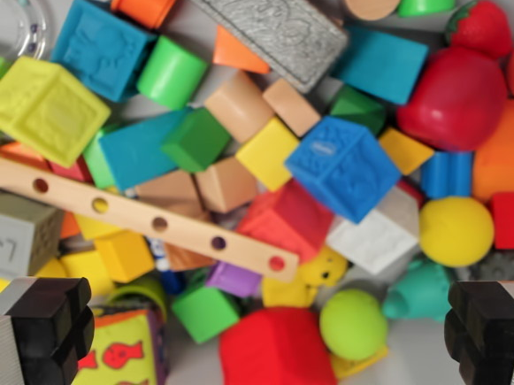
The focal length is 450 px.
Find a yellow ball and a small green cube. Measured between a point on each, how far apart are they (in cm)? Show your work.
Yellow ball: at (456, 225), depth ≈ 36.1 cm
Small green cube: at (197, 142), depth ≈ 35.1 cm
Gap in the image plane ≈ 21.7 cm
Depth gap = 36.1 − 35.1 = 1.0 cm
Straight-line distance = √(gap in the image plane² + depth gap²) = √(21.7² + 1.0²) = 21.7 cm
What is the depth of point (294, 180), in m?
0.38
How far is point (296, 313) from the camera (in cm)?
40.8
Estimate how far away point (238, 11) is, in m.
0.31
